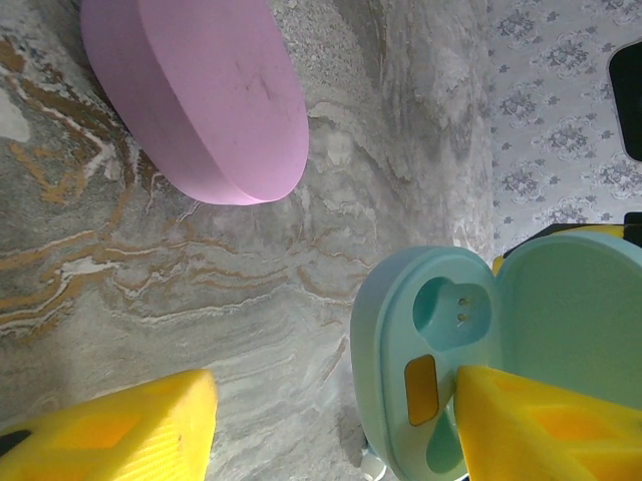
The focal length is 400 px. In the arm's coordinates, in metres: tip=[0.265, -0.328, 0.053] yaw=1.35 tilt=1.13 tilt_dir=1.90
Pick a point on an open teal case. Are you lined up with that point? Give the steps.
Open teal case: at (431, 331)
Going straight down, the gripper lands at: (331, 389)
Gap right in the picture ≈ 0.012 m
Gap up in the picture ≈ 0.013 m
Picture right, in the arm's axes = (cos(yaw), sin(yaw)) = (cos(1.35), sin(1.35)) = (0.219, 0.976)
Picture up, in the arm's axes = (-sin(yaw), cos(yaw)) = (-0.976, 0.219)
Move = gap right * picture right + gap up * picture up = 0.012 * (0.219, 0.976) + 0.013 * (-0.976, 0.219) = (-0.010, 0.015) m
New position = tip + move = (0.265, -0.328) + (-0.010, 0.015) = (0.255, -0.313) m
Length of the move = sqrt((-0.010)^2 + 0.015^2) = 0.018 m
Lined up (within 0.02 m)? 0.018 < 0.02, so yes
